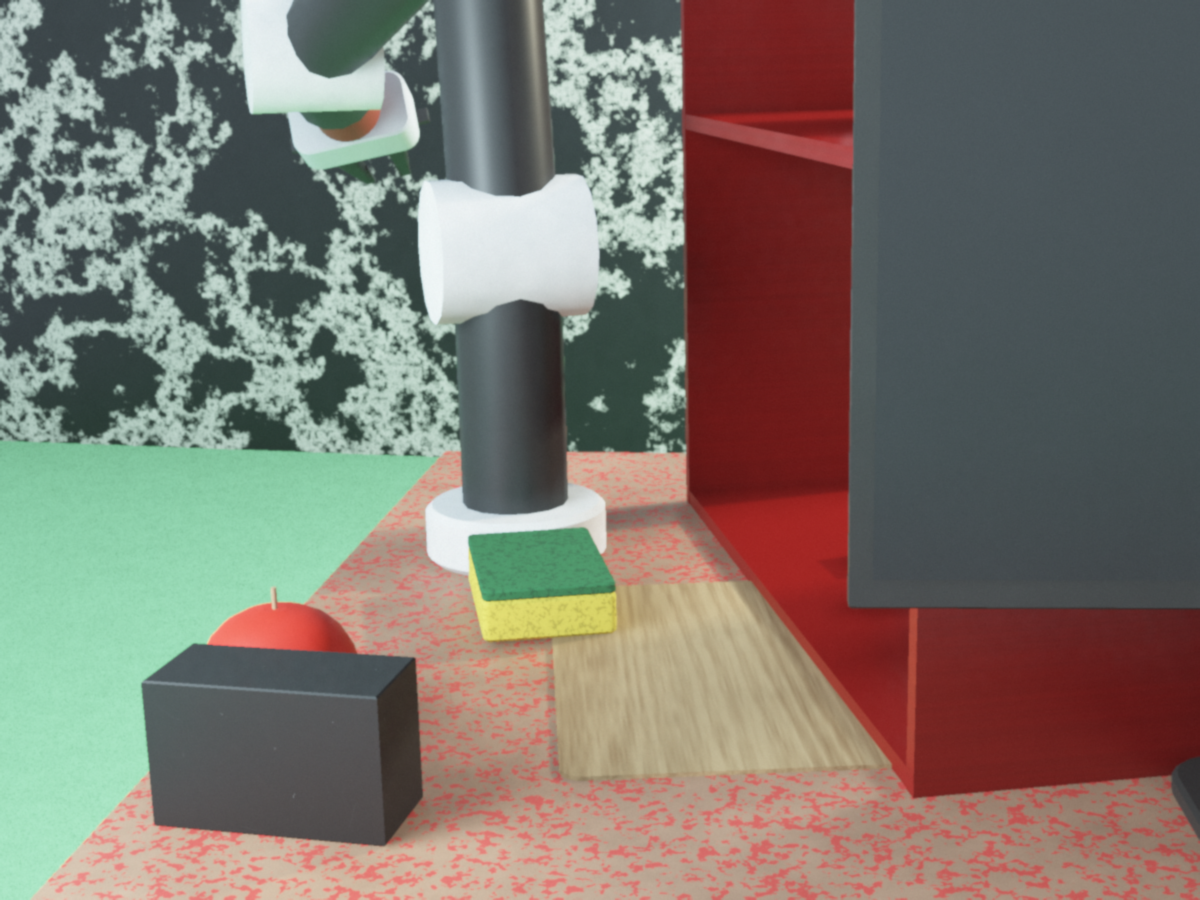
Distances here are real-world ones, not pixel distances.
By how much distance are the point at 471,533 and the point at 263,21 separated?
16.88 inches

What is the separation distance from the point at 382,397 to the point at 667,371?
2.454 feet

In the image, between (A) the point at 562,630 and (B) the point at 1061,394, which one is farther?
(A) the point at 562,630

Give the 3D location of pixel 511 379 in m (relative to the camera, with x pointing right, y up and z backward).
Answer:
(-0.054, 0.043, -1.029)

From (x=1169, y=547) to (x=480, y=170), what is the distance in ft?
1.69

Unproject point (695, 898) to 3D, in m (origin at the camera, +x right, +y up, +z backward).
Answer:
(0.037, -0.172, -0.647)

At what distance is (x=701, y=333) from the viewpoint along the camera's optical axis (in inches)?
45.94

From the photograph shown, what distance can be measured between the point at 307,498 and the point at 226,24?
1211 mm

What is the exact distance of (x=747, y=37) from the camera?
1124 mm

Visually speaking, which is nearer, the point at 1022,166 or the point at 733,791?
the point at 1022,166

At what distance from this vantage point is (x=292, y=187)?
13.842 ft

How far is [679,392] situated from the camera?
4106mm

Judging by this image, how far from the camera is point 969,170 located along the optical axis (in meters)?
0.60

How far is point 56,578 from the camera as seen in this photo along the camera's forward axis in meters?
3.38

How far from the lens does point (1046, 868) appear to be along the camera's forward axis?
663 mm

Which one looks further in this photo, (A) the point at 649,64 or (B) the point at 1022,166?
(A) the point at 649,64

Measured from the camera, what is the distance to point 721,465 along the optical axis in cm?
119.1
